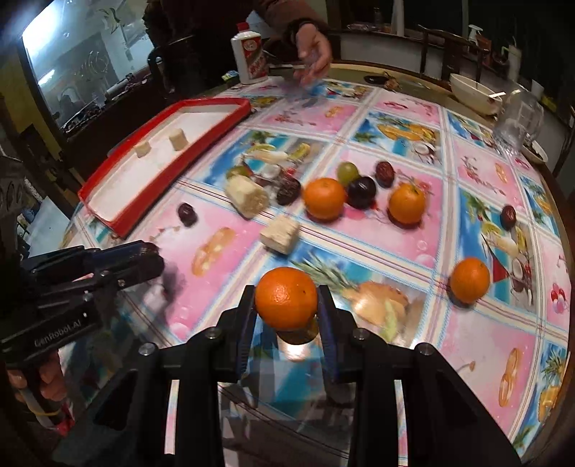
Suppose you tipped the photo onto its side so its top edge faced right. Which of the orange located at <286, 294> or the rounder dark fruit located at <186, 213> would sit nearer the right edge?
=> The rounder dark fruit
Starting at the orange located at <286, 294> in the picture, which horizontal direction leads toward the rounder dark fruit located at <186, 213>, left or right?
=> Left
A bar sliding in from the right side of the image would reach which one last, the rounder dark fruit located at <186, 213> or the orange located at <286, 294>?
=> The rounder dark fruit
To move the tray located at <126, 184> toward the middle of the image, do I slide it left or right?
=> Right
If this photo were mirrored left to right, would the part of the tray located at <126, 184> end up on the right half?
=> Yes
